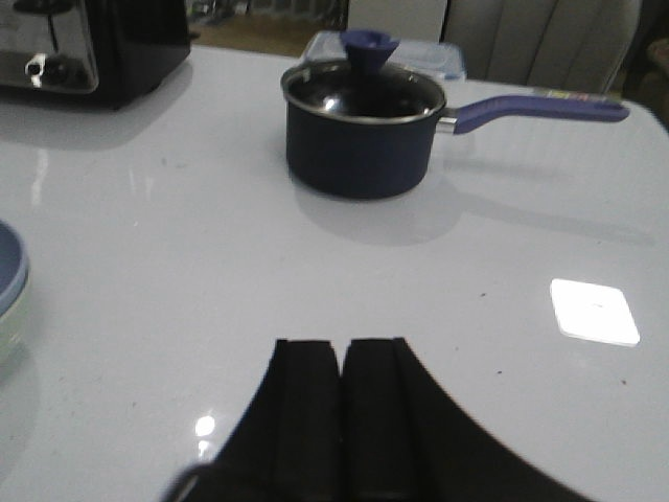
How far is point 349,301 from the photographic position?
0.414m

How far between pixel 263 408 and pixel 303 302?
320mm

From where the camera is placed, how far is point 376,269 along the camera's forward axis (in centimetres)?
45.1

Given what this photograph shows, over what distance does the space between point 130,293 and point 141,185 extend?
0.166 meters

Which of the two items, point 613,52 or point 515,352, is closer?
point 515,352

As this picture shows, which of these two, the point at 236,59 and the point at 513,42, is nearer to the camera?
the point at 236,59

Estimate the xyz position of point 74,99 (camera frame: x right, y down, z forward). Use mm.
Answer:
(-314, -170, 636)

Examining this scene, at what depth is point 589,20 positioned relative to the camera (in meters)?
1.321

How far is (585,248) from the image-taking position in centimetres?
50.3

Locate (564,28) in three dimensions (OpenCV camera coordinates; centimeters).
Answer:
(62.1, -55.7, 137.9)

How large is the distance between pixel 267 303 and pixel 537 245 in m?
0.271

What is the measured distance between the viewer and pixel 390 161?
0.515m

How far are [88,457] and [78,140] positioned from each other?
41.3 centimetres

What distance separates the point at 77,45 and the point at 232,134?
19.9 centimetres

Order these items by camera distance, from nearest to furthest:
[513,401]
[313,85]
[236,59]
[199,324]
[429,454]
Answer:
1. [429,454]
2. [513,401]
3. [199,324]
4. [313,85]
5. [236,59]

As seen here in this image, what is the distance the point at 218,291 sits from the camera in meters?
0.412

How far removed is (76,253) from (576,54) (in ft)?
4.463

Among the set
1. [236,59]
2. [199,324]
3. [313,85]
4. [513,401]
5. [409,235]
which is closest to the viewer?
[513,401]

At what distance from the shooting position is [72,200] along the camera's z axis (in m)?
0.499

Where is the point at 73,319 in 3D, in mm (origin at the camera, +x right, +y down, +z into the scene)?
(-186, 58, 375)

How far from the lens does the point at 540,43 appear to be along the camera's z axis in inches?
56.98

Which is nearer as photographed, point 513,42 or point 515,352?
point 515,352

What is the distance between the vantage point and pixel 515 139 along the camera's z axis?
69.8cm
